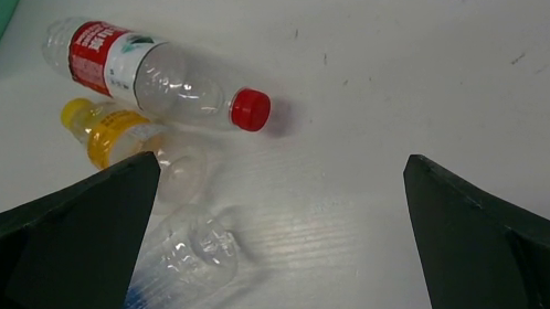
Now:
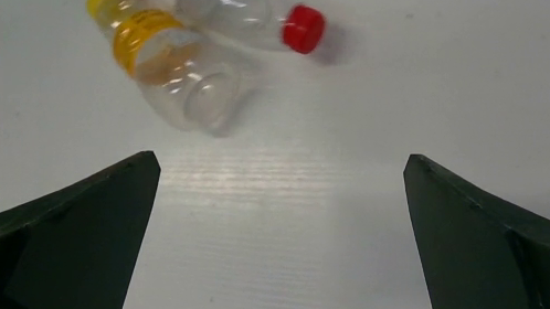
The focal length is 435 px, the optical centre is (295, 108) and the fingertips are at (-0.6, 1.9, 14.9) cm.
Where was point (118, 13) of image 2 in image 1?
[90, 120]
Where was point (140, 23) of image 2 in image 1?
[110, 125]
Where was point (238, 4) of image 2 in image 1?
[192, 97]
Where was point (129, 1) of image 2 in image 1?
[99, 108]
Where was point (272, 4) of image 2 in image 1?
[224, 91]
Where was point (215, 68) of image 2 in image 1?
[182, 153]
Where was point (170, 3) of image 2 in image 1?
[134, 103]
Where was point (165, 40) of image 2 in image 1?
[133, 136]
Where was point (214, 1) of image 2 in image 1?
[172, 96]
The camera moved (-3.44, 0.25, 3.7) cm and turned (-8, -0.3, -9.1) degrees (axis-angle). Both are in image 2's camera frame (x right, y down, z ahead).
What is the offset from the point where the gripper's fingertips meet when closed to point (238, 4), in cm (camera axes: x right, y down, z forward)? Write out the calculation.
Match in image 1: (192, 97)
Lens distortion: small
With the camera's turn undone = (192, 97) rotated by (8, 0.3, 9.1) degrees = (201, 20)
Shift in x = 201 - 238 = -37 px
Pixels from centre = 201 - 295 = -94 px
Depth = (focal length * move right - pixels from centre * move ahead) / shift = (435 * (-3.44) - (-94) * 3.7) / (-37) = (-1496.4 - (-347.8)) / (-37) = -1148.6 / (-37) = 31.0 cm
Right of the camera = (x - centre x) * depth / focal length = (238 - 295) * 31.0 / 435 = -4.1 cm
Down from the camera = (y - centre y) * depth / focal length = (4 - 108) * 31.0 / 435 = -7.4 cm
From the fingertips = (right, down, depth) - fingertips = (-4.1, -7.4, 31.0) - (-0.6, 1.9, 14.9) = (-3.5, -9.3, 16.1) cm
Between the fingers? no
